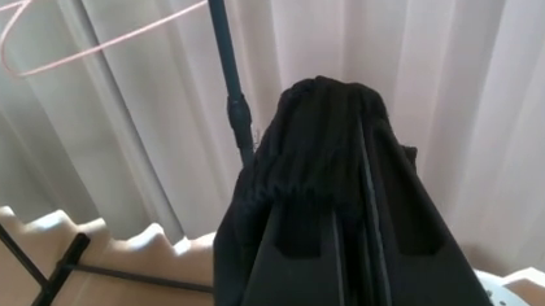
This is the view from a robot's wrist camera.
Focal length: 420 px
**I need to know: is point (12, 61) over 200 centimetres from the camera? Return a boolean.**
false

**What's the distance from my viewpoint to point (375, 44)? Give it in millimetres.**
752 millimetres

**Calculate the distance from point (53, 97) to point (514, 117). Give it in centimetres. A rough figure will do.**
103 centimetres

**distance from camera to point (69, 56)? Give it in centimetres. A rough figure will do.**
98 centimetres

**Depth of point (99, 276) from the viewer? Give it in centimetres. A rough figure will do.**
141 centimetres

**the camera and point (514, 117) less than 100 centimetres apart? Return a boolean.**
true

